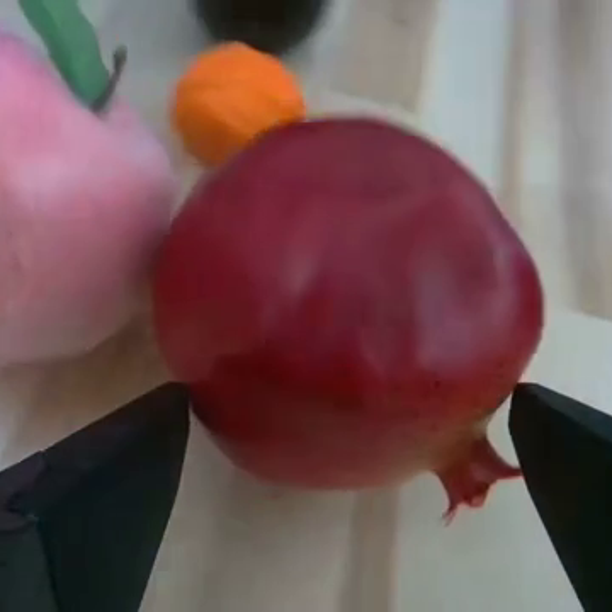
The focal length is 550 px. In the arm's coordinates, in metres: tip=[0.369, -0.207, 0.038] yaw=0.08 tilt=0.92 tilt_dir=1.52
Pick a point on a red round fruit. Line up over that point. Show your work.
Red round fruit: pixel (347, 306)
Going straight down, the gripper lands at: (360, 407)
Error right in the picture ≈ -0.010 m
Error up in the picture ≈ 0.004 m
Picture right, in the arm's axes = (cos(yaw), sin(yaw)) = (cos(0.08), sin(0.08)) = (0.997, 0.080)
Picture up, in the arm's axes = (-sin(yaw), cos(yaw)) = (-0.080, 0.997)
Move = error right × picture right + error up × picture up = -0.010 × (0.997, 0.080) + 0.004 × (-0.080, 0.997) = (-0.010, 0.003) m
Goal = tip + move = (0.369, -0.207) + (-0.010, 0.003) = (0.359, -0.204) m
Distance to move = √((-0.010)² + 0.003²) = 0.010 m
Lined up before moving (within 0.02 m)? 0.010 < 0.02, so yes
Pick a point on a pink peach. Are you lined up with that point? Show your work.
Pink peach: pixel (0, 221)
Going straight down, the gripper lands at: (360, 407)
Error right in the picture ≈ -0.067 m
Error up in the picture ≈ 0.019 m
Picture right, in the arm's axes = (cos(yaw), sin(yaw)) = (cos(0.08), sin(0.08)) = (0.997, 0.080)
Picture up, in the arm's axes = (-sin(yaw), cos(yaw)) = (-0.080, 0.997)
Move = error right × picture right + error up × picture up = -0.067 × (0.997, 0.080) + 0.019 × (-0.080, 0.997) = (-0.068, 0.014) m
Goal = tip + move = (0.369, -0.207) + (-0.068, 0.014) = (0.301, -0.193) m
Distance to move = √((-0.068)² + 0.014²) = 0.069 m
Lined up (within 0.02 m)? 0.069 ≥ 0.02, so no
